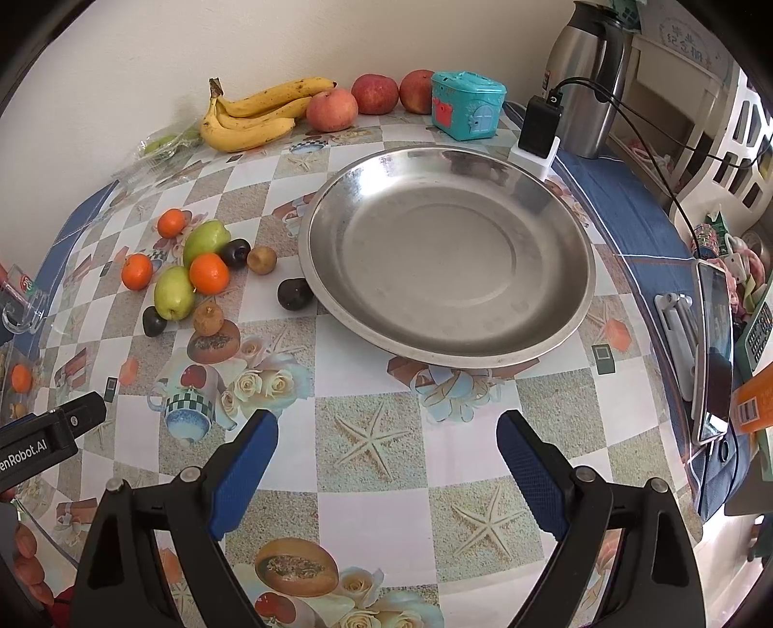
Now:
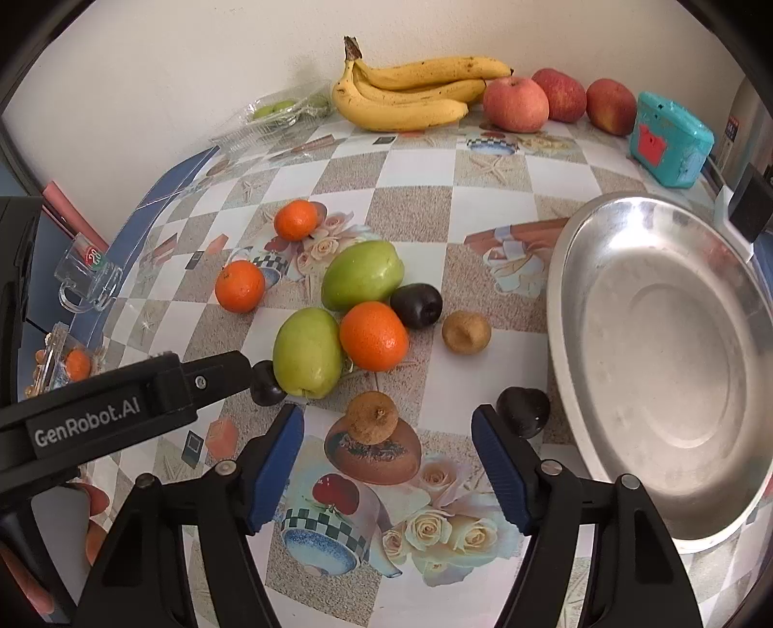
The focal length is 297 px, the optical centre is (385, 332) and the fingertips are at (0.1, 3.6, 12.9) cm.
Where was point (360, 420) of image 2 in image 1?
[198, 316]
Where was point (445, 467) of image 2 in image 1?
[254, 342]
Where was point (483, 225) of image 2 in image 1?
[286, 200]
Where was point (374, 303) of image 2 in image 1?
[207, 253]
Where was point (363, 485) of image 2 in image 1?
[208, 366]
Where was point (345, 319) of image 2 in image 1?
[191, 266]
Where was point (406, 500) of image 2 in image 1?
[233, 368]
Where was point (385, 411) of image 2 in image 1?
[212, 308]
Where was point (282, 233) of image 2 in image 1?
[162, 233]
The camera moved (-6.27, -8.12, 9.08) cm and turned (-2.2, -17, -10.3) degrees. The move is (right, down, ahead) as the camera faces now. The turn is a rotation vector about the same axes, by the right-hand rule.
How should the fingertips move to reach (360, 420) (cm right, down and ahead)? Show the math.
In image 1: (198, 316)
Lens distortion: too large to triangulate
Depth by eye ≈ 13.4 cm
Right of the camera = (x - centre x) · depth / focal length = (360 - 385) · 13.4 / 297 = -1.1 cm
Down from the camera = (y - centre y) · depth / focal length = (420 - 332) · 13.4 / 297 = 4.0 cm
Offset = (right, down, depth) - fingertips = (-1.1, 4.0, 13.4) - (0.1, 3.6, 12.9) = (-1.2, 0.4, 0.5) cm
Between the fingers? yes
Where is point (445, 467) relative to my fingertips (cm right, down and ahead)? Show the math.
In image 1: (254, 342)
Lens distortion: too large to triangulate
Depth by eye ≈ 13.6 cm
Right of the camera ≈ 3.0 cm
Down from the camera ≈ 6.8 cm
Offset = (right, down, depth) - fingertips = (3.0, 6.8, 13.6) - (0.1, 3.6, 12.9) = (2.9, 3.2, 0.7) cm
Between the fingers? no
